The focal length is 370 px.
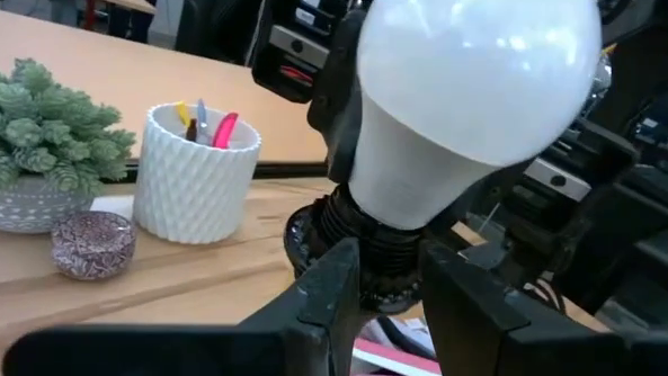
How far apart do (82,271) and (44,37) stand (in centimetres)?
80.0

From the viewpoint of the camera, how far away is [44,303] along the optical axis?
0.957 feet

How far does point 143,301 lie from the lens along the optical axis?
32.7 cm

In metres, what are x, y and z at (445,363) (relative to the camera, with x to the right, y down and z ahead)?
(0.025, 0.039, 0.079)

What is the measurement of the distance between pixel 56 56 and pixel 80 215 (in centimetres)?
61.9

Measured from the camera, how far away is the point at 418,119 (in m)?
0.092

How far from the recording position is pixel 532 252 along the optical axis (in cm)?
52.3

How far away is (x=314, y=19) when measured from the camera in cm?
17.1

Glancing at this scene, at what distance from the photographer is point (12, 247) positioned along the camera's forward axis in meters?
0.325

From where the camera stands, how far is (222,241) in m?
0.440

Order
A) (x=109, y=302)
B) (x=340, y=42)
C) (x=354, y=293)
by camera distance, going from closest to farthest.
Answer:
1. (x=354, y=293)
2. (x=340, y=42)
3. (x=109, y=302)

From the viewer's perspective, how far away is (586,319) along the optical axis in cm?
59.6

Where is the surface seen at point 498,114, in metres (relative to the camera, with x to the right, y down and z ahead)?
(0.040, -0.018, 0.086)

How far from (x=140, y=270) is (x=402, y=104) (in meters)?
0.347

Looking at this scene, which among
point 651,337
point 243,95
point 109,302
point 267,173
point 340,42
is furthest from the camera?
point 243,95

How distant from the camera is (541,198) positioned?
6.64 inches

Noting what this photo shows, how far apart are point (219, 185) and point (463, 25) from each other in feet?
1.123

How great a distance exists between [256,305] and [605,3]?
1.169 ft

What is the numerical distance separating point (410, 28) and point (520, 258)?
53.8cm

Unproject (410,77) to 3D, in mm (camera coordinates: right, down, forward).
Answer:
(19, -27, 88)

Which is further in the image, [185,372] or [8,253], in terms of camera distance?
[8,253]

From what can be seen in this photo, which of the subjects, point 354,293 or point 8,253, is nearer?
point 354,293

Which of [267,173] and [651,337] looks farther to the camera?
[267,173]
